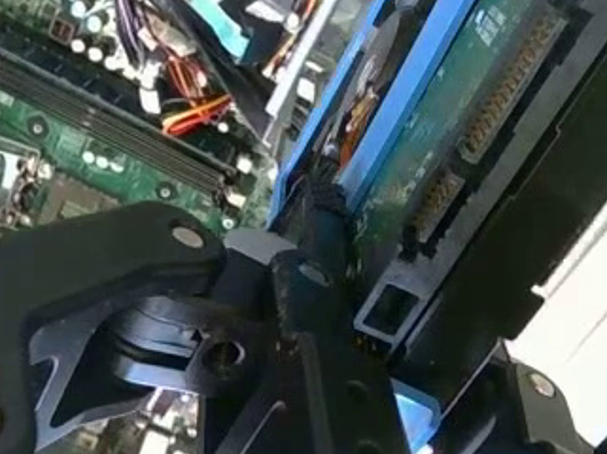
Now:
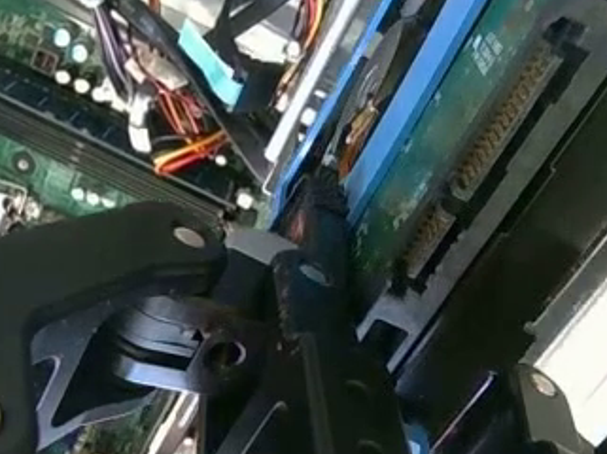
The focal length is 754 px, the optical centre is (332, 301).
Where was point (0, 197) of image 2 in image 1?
[15, 159]
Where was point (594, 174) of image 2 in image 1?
moved
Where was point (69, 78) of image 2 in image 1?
[83, 47]
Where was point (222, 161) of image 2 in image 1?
[224, 129]
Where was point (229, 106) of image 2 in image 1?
[237, 59]
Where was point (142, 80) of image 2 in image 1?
[154, 47]
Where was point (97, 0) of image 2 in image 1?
out of view
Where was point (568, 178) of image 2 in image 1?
moved
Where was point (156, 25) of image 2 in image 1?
out of view
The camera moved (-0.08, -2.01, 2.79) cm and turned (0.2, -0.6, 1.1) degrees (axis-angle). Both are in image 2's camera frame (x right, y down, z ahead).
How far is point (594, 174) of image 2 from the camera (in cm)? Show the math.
Match in image 1: it moved, so can't triangulate
Depth by eye ≈ 11.3 cm
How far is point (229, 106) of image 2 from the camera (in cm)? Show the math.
Match in image 1: (237, 59)
Lens distortion: small
Without the rotation = (237, 59) rotated by (-0.2, 0.6, -1.1) degrees = (241, 64)
Shift in y = 64 - 106 = -42 px
Pixels from centre = 64 - 301 = -237 px
Depth = (focal length · move down - pixels from centre · move ahead) / shift = (754 · (-2.01) - (-237) · 2.79) / (-42) = (-1515.54 - (-661.23)) / (-42) = -854.31 / (-42) = 20.3 cm
